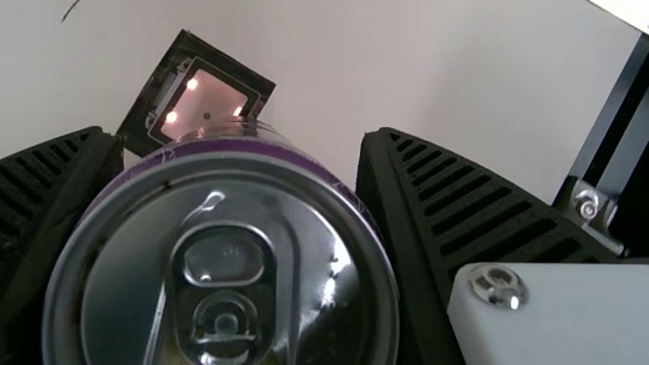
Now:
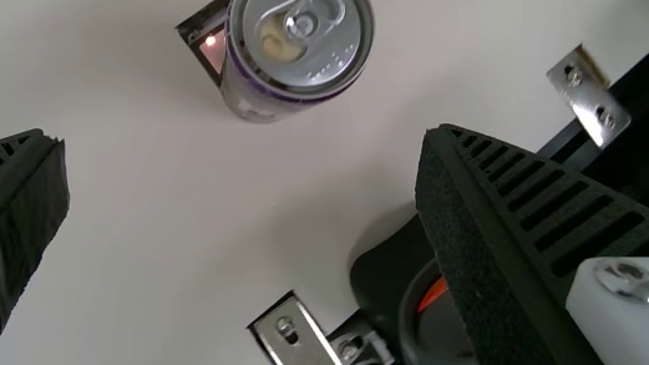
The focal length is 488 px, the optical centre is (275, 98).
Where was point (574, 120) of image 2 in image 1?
[641, 33]
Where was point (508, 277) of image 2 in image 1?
on the gripper
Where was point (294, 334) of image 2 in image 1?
out of view
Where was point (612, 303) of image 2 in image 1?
on the gripper
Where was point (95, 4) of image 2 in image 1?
[12, 152]
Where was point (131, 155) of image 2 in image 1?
hidden
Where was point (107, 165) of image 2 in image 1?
hidden
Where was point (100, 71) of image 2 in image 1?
hidden
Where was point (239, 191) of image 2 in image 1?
hidden
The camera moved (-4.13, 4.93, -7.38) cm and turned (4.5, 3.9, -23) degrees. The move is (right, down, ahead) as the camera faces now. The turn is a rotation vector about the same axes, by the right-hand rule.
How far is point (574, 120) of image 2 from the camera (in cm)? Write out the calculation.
Match in image 1: (641, 33)
Lens distortion: small
With the camera's turn undone = (641, 33) rotated by (-4.5, -3.9, 23) degrees = (583, 208)
Parallax in y = 208 - 120 = 88 px
Pixels from centre = 208 - 98 = 110 px
Depth = (focal length * move down - pixels from centre * move ahead) / parallax = (488 * 4.93 - 110 * (-7.38)) / 88 = (2405.84 - (-811.8)) / 88 = 3217.64 / 88 = 36.6 cm
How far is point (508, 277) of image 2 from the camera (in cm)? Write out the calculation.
Match in image 1: it moves with the camera, so can't triangulate
Depth: about 7.3 cm
